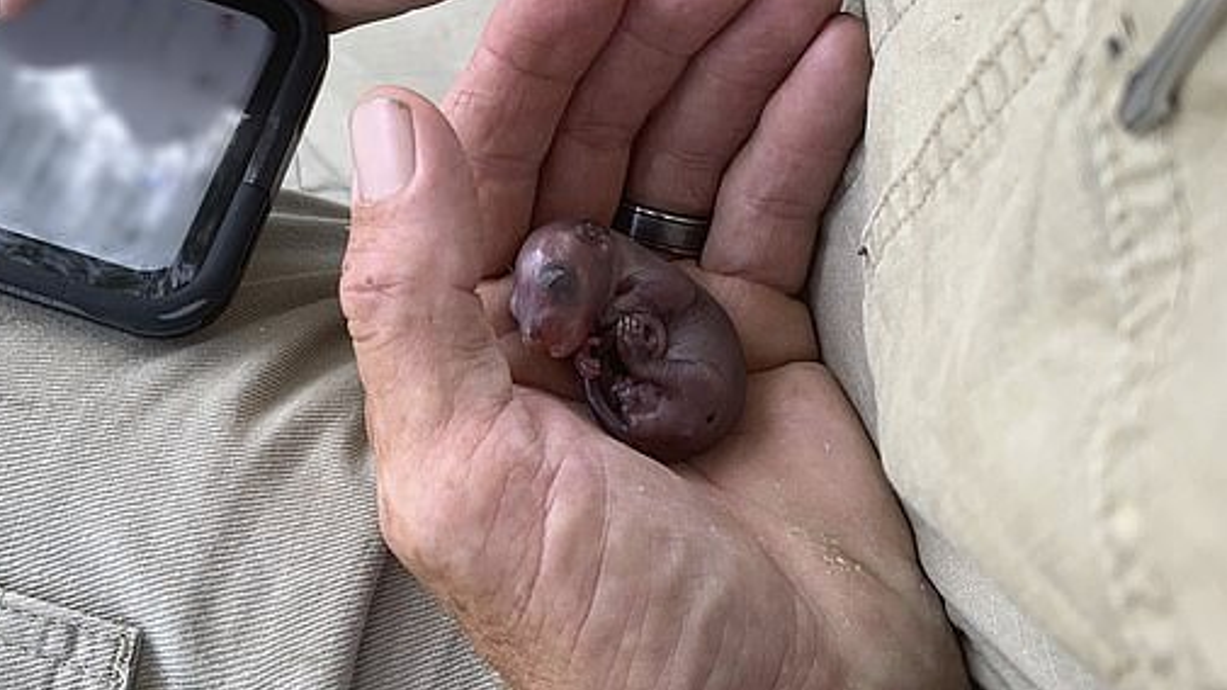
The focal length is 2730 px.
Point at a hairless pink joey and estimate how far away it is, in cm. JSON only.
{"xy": [632, 336], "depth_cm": 54.7}
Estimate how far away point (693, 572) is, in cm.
50.7
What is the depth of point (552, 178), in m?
0.597
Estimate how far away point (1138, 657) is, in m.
0.402
